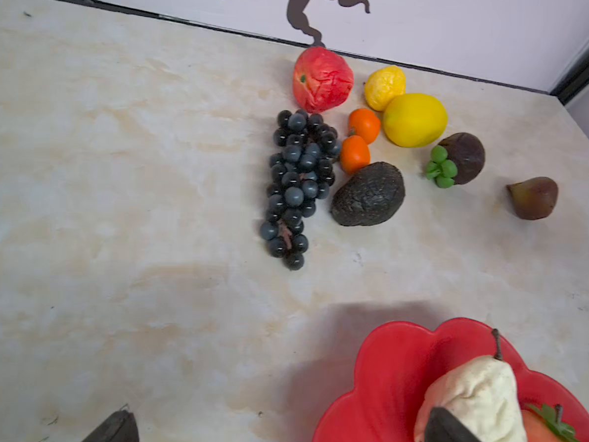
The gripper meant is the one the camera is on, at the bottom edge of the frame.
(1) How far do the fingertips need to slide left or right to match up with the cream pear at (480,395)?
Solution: right: 0.146 meters
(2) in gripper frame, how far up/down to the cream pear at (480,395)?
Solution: down: 0.108 meters
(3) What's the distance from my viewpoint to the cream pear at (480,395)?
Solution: 0.235 meters
